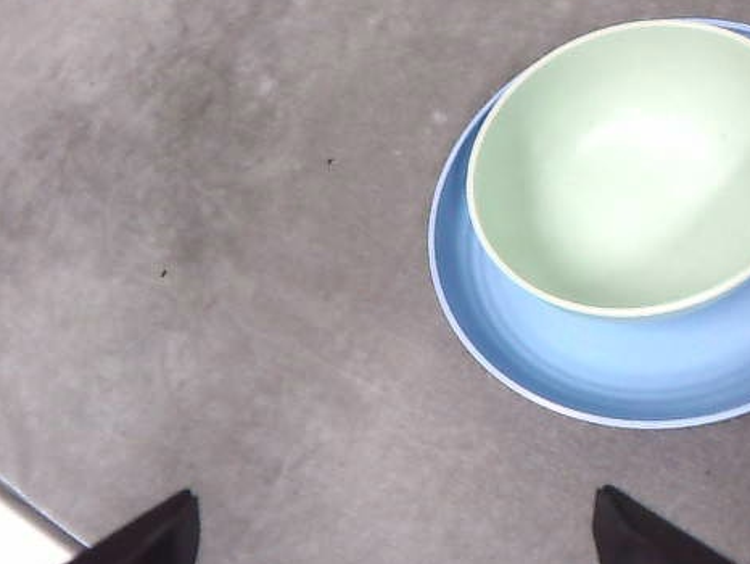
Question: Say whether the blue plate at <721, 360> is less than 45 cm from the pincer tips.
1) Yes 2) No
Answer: 1

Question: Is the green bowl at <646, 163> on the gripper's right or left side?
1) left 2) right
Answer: 2

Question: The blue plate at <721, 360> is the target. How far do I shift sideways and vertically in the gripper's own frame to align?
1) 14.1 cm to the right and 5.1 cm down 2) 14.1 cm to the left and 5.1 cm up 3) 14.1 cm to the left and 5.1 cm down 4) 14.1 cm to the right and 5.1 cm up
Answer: 1

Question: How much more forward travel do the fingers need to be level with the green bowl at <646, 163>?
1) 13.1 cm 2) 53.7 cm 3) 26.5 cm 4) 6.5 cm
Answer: 3

